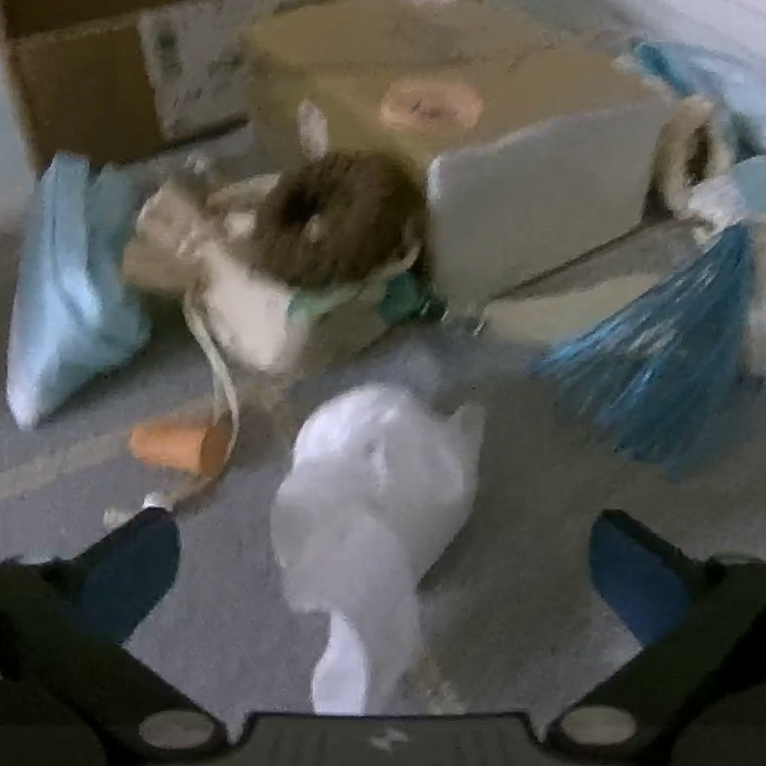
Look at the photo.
Which object has the greater depth, the orange cone at <180, 444> or the crumpled white plastic bag at <372, 506>?
the orange cone
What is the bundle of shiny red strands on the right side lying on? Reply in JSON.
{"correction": "the shiny strands on the right are blue, not red", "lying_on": "the grey floor"}
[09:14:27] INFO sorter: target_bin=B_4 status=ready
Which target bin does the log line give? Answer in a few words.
Bin B_4
Determine the physical width of the crumpled white plastic bag at <372, 506>. Report lengths in inches.
around 1.5 inches
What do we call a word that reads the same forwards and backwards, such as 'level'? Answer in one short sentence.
It is called a palindrome.
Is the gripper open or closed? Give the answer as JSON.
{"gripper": "open"}
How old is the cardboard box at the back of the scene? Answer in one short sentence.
The photo can't show how old the box is.
